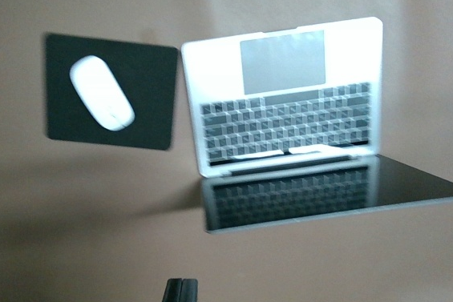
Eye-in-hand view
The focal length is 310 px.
width of the laptop at pixel 284,102? I need it in inches.
I'd estimate 12.1 in.

Looking at this photo, what's the depth of the laptop at pixel 284,102? I need it in inches.
I'd estimate 19.5 in.

